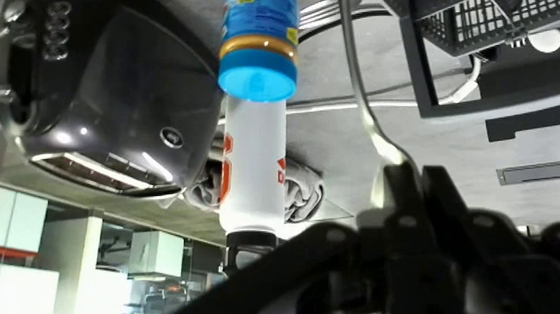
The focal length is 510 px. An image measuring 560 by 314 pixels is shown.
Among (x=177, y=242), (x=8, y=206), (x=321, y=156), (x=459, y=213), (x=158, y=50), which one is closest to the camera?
(x=459, y=213)

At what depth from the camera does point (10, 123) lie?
1.654 ft

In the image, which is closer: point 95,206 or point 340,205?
point 340,205

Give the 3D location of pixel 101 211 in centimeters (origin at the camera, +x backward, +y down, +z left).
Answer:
(-545.3, 56.0, 181.6)

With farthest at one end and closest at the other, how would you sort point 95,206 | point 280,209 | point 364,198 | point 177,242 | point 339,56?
point 177,242
point 95,206
point 364,198
point 280,209
point 339,56

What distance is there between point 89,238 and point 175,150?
498.7 centimetres

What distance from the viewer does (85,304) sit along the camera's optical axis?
5.132 m

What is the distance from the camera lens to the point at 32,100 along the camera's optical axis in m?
0.493

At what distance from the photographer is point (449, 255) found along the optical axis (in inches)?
5.20

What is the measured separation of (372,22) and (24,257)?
5.015 m

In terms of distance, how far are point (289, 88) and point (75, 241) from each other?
16.987ft

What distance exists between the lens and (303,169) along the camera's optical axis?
1.033m

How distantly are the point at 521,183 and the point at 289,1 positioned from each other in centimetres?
91.1

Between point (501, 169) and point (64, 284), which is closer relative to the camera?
point (501, 169)

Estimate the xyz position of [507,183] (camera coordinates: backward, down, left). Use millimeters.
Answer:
(-1168, 62, -535)

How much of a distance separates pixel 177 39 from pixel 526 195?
1.046 m

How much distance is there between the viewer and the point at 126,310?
5.556 meters

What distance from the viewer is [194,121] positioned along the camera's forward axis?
0.619 meters

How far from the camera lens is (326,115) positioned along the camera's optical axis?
2.750 feet

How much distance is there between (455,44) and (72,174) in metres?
0.428

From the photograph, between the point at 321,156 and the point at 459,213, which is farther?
the point at 321,156

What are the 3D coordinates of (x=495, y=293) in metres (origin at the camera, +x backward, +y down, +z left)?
(-0.103, 0.028, -0.044)

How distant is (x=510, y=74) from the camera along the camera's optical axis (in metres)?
0.672
